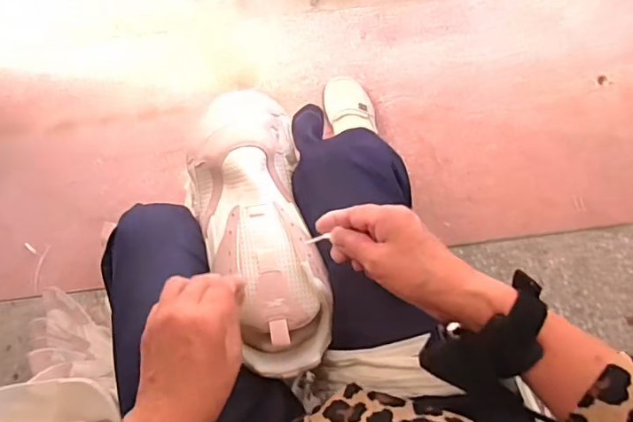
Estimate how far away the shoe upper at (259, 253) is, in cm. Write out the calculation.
Edges: (223, 95), (290, 380)
Actual span ≈ 29.4 cm
Span in the image = sqrt((290 - 223)^2 + (380 - 95)^2) = 293 px
Focal length ≈ 510 px
Distance = focal length * actual span / span in the image = 510 * 29.4 / 293 = 51.2 cm
